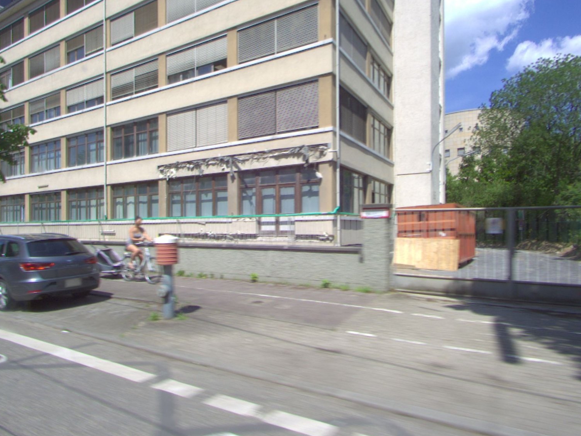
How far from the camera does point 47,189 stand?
1241 inches

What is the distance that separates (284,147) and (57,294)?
1454 cm

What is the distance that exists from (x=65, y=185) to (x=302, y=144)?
71.5ft

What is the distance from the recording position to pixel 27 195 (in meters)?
33.3

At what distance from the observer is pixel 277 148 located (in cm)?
2038

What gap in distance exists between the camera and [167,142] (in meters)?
24.6

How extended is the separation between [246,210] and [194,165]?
450 centimetres

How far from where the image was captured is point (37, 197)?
33.6 metres

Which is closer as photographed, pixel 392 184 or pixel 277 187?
pixel 277 187

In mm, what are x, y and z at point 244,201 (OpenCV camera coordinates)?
(-2732, -965, 22097)

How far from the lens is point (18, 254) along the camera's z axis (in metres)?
6.98

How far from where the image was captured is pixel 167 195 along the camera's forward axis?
24.5m

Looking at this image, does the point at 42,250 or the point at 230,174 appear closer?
the point at 42,250

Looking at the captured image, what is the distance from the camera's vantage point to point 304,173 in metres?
20.2

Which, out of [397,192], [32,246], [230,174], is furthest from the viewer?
[397,192]

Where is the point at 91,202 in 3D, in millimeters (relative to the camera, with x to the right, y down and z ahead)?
(-15774, -1206, 29319)

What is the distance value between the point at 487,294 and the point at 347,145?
13864 mm

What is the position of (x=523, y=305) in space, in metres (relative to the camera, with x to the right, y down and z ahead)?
(4.44, 1.62, 7.43)

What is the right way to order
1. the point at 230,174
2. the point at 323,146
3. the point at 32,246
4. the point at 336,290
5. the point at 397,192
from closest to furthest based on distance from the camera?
the point at 32,246 → the point at 336,290 → the point at 323,146 → the point at 230,174 → the point at 397,192

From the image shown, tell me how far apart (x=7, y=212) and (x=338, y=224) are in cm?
3459

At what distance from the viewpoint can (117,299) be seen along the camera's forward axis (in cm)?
813

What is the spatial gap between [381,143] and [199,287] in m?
23.6

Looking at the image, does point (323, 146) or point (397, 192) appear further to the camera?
point (397, 192)
